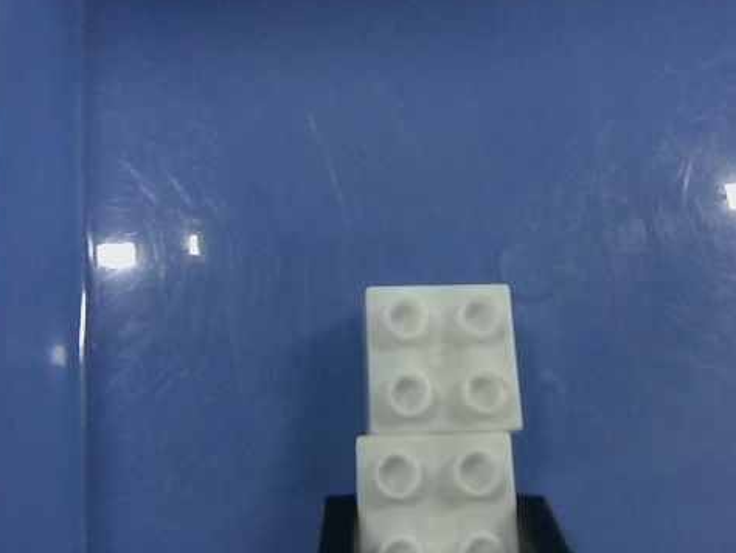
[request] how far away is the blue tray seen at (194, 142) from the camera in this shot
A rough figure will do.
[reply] 7 in
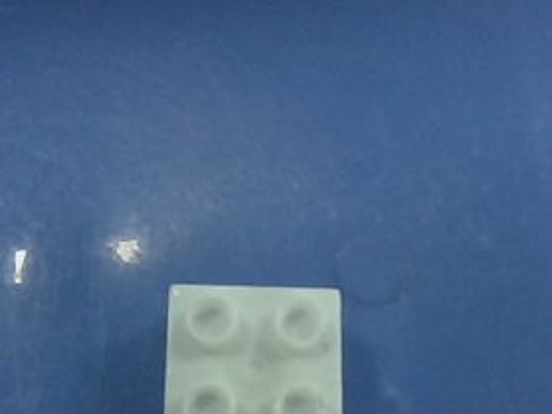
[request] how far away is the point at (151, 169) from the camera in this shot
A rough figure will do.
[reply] 8 in
